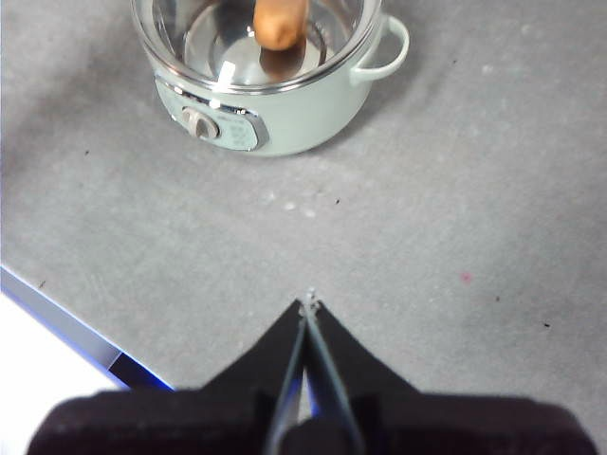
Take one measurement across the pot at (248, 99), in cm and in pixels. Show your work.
Physical size ≈ 21.3 cm
Opposite edges: (155, 78), (381, 78)
Size in the image = 381 - 155 = 226 px
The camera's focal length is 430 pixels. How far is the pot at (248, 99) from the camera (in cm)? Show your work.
Depth = focal length * physical size / size in the image = 430 * 21.3 / 226 = 40.5 cm
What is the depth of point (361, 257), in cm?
45.8
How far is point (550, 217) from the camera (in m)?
0.465
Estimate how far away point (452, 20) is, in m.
0.548
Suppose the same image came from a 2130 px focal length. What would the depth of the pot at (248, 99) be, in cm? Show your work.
Depth = focal length * physical size / size in the image = 2130 * 21.3 / 226 = 200.7 cm
